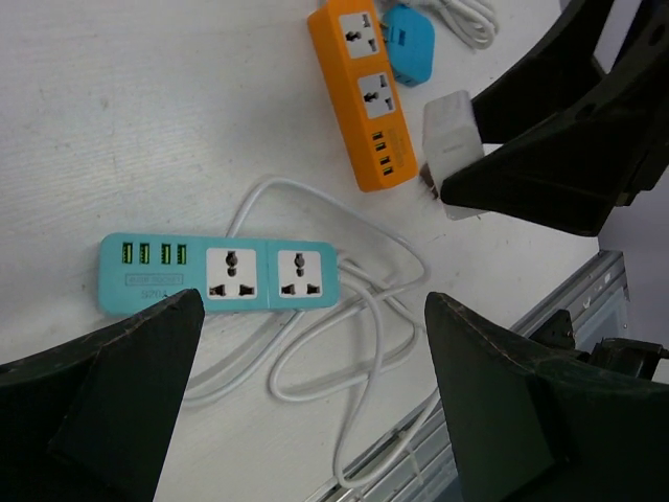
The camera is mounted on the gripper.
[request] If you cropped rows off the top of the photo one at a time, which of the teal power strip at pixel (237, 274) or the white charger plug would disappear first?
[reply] the white charger plug
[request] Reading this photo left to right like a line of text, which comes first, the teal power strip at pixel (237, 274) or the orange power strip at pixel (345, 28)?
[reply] the teal power strip
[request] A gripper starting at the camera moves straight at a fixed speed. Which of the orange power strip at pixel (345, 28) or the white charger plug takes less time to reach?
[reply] the white charger plug
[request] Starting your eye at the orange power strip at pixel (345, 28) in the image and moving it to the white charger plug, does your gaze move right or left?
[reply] right
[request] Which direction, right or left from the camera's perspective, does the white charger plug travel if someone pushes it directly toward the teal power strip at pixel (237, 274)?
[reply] left
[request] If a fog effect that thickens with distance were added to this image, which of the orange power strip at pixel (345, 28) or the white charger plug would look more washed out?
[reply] the orange power strip
